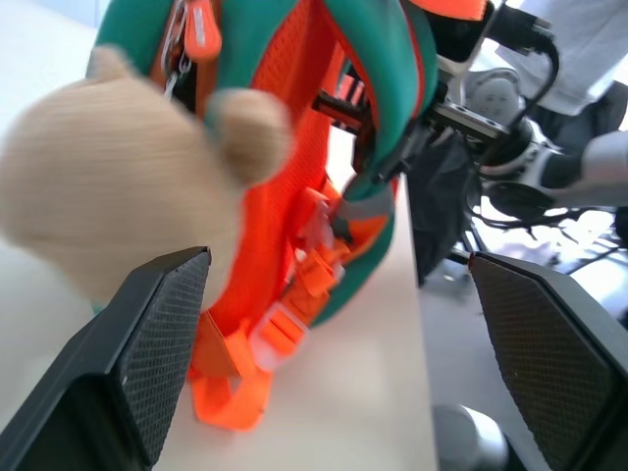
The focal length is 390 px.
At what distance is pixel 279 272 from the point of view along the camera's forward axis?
258 mm

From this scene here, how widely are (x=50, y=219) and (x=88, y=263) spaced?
0.02 meters

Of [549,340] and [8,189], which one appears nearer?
[549,340]

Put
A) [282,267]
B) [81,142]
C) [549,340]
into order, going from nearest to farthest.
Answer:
1. [549,340]
2. [81,142]
3. [282,267]

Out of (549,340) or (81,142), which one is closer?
(549,340)

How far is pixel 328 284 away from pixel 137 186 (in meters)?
0.17

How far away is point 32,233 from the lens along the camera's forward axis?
0.11 m

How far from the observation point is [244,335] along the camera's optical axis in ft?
0.78

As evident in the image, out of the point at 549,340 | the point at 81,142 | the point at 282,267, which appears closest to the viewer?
the point at 549,340

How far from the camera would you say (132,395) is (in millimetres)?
61

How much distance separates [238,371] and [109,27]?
0.588 ft

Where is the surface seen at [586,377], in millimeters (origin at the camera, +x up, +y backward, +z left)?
(-22, -61, -43)

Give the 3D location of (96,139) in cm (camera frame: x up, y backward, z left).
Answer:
(2.6, -10.2, 5.8)

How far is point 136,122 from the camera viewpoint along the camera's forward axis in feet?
0.35

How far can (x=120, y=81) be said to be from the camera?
0.11 meters

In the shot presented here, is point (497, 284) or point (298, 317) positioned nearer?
point (497, 284)

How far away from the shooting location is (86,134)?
10.2 centimetres

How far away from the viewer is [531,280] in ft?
0.25

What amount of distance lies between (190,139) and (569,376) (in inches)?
4.15

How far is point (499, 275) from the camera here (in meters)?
0.09

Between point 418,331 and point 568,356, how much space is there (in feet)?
1.00

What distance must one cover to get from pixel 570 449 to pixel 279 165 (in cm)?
10.3

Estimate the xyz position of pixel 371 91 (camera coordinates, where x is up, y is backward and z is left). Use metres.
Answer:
(0.064, -0.170, -0.025)
